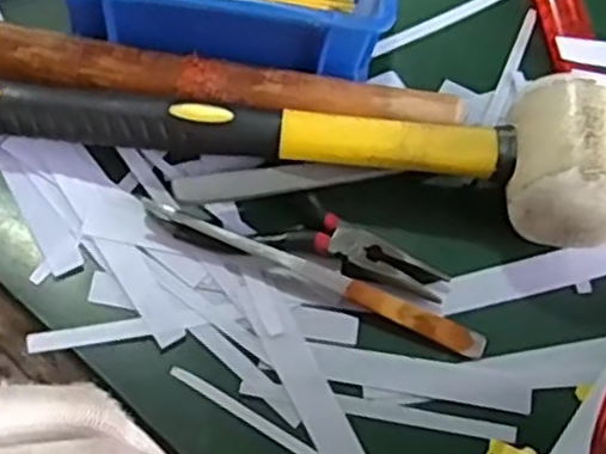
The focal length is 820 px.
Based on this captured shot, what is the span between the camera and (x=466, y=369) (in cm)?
33.5

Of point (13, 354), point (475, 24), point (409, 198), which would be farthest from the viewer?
point (475, 24)

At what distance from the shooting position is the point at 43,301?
321mm

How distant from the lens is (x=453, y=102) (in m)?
0.36

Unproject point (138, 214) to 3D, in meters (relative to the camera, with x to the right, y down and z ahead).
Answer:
(-0.071, -0.005, 0.344)

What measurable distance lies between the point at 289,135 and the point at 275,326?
0.08 metres

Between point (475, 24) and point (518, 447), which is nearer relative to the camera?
point (518, 447)

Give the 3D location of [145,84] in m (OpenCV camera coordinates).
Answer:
(-0.069, -0.062, 0.352)

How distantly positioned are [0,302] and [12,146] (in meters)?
0.07

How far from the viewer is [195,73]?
0.35 meters

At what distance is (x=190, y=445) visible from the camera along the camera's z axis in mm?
306

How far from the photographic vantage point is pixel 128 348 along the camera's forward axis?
31.8 centimetres

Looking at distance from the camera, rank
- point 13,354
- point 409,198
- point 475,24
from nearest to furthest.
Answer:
point 13,354 < point 409,198 < point 475,24

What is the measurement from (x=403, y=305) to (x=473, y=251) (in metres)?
0.04

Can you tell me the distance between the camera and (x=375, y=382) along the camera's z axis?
1.074 feet

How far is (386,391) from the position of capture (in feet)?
1.07

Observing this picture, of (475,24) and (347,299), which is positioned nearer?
(347,299)

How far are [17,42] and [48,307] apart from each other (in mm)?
119

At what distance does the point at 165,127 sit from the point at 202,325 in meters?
0.08

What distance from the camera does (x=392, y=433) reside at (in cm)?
32.1

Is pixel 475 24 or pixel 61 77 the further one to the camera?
pixel 475 24

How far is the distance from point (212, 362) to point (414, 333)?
84 mm

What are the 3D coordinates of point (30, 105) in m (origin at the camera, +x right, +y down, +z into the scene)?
(-0.115, -0.051, 0.337)
